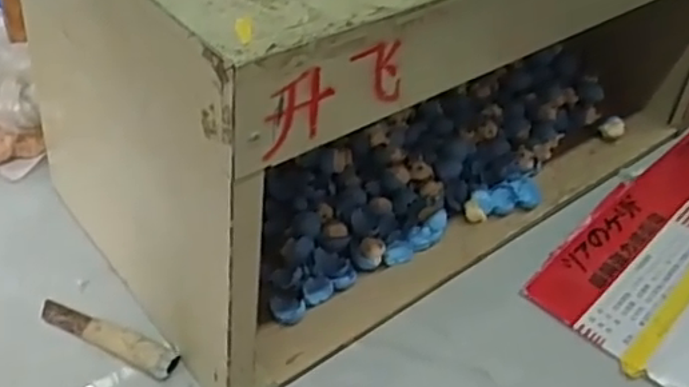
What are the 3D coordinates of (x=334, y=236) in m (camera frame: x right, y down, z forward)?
(-0.009, 0.034, 0.624)

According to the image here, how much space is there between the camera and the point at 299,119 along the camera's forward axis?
39.6 centimetres

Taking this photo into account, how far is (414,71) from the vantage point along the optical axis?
0.439 m

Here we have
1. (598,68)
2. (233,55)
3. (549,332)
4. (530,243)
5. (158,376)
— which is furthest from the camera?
(598,68)

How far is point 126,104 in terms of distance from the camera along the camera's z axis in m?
0.465

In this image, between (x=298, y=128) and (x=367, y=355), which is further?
(x=367, y=355)

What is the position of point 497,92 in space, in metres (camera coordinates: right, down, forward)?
(0.164, -0.110, 0.818)

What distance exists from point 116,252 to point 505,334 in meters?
0.306

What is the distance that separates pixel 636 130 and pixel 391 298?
0.362 m

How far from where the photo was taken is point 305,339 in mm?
567

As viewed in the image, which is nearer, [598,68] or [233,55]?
[233,55]

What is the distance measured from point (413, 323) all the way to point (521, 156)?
218 millimetres

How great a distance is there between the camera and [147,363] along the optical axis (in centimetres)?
54.2

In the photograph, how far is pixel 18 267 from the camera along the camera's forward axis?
597 millimetres

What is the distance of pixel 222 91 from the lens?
0.360 metres

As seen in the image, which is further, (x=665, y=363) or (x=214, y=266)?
(x=665, y=363)

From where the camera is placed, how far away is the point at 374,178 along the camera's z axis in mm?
674

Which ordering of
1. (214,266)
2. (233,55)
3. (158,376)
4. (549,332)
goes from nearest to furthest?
(233,55) → (214,266) → (158,376) → (549,332)

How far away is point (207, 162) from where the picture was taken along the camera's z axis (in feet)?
1.303

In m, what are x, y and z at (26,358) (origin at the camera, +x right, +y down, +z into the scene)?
(-0.228, 0.117, 0.544)

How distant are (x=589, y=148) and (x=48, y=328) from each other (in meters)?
0.528

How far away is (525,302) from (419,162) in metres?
0.153

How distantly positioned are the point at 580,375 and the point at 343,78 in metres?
0.305
